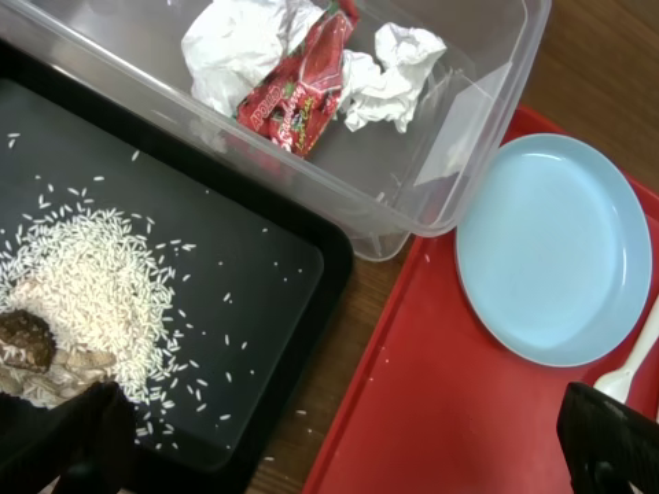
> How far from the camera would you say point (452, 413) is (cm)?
32.9 centimeters.
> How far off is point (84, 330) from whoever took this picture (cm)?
27.6 centimeters.
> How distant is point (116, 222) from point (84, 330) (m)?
0.069 meters.
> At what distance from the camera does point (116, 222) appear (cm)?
28.9 centimeters.
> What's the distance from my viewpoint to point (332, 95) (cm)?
30.8 centimeters.
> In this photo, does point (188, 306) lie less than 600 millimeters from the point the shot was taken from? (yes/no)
Yes.
